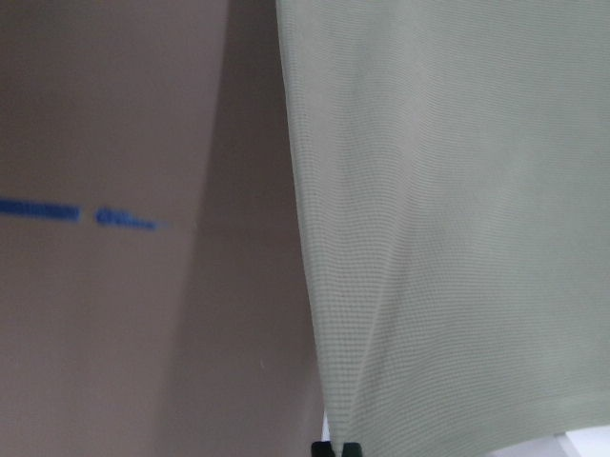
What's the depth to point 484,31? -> 31.4 cm
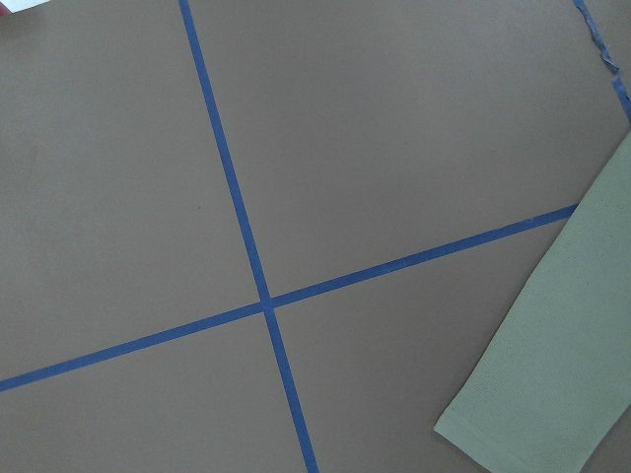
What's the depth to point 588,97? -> 45.9 cm
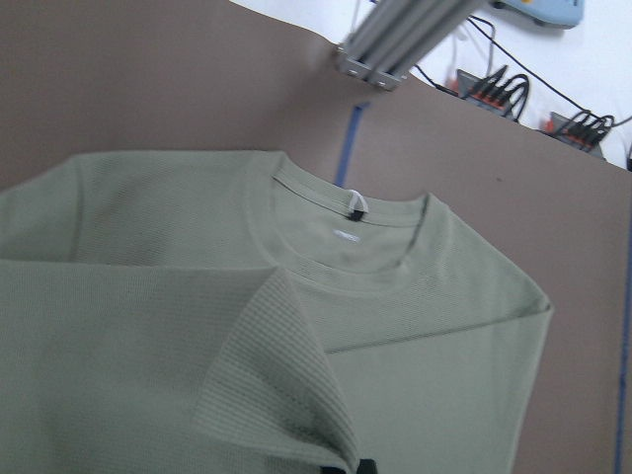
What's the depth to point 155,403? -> 21.3 cm
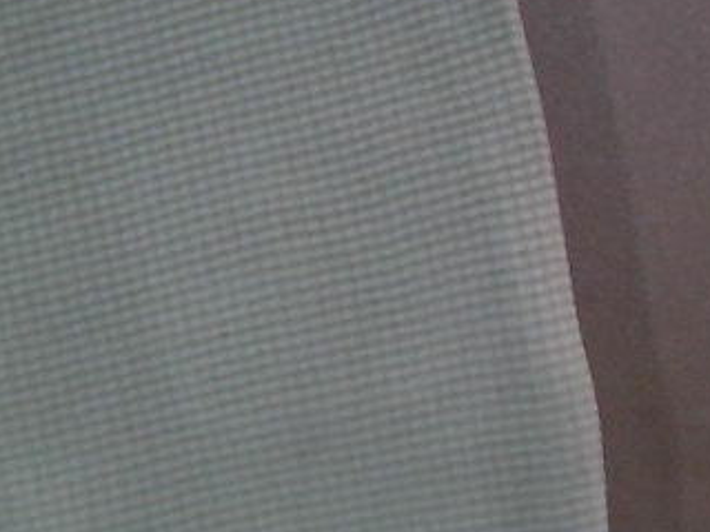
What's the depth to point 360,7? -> 15.5 cm
